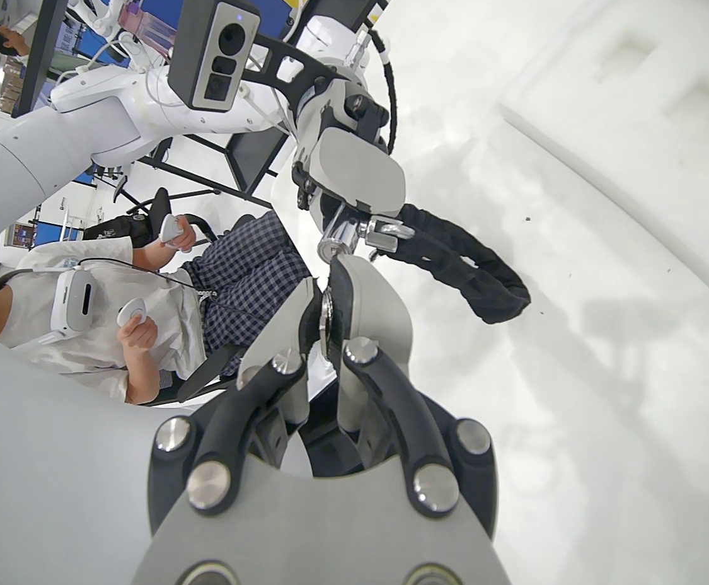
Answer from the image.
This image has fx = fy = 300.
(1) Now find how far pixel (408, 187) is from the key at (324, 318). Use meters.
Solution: My estimate is 0.389 m.
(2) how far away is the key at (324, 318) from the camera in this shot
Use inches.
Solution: Estimated at 4.4 in.
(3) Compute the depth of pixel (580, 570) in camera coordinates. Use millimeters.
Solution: The camera is 288 mm from pixel (580, 570).
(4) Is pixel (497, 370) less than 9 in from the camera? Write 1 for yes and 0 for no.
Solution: 0
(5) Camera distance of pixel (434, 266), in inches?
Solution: Estimated at 7.3 in.
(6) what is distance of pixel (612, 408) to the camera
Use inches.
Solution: Roughly 11.4 in.
